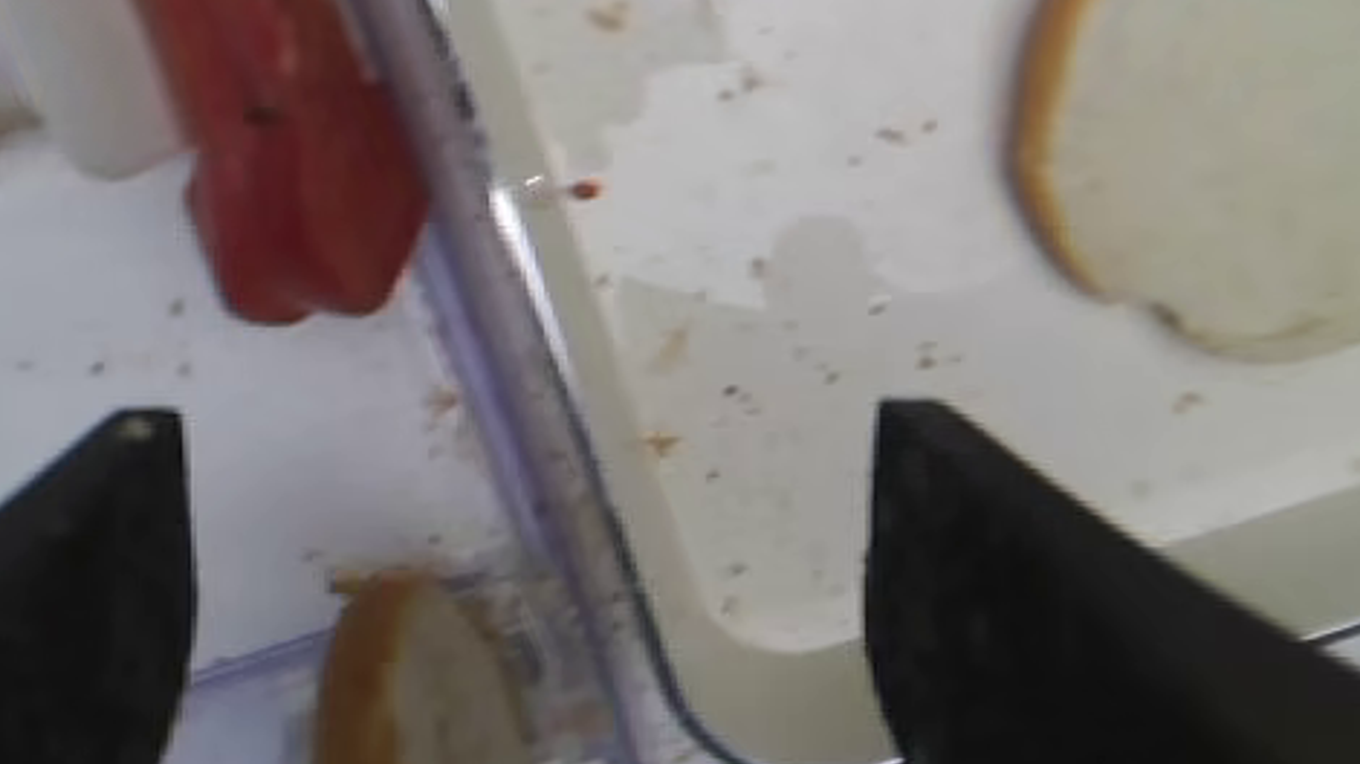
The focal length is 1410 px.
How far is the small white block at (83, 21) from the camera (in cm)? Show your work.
Real size ≈ 1.7 cm
Edge pixels: (4, 53), (130, 3)
Size in the image = sqrt((130 - 4)^2 + (53 - 3)^2) = 136 px
Depth = focal length * real size / size in the image = 1410 * 1.7 / 136 = 17.6 cm
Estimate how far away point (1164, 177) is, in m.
0.24
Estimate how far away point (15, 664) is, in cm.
8.4
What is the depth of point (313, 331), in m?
0.24
